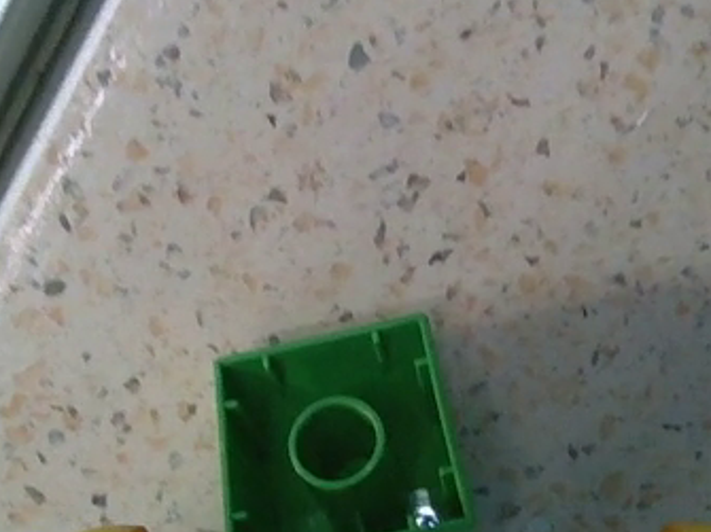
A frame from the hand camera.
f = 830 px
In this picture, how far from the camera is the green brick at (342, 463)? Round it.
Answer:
12 cm
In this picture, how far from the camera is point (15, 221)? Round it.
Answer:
13 cm
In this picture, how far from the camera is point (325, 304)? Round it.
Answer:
13 cm
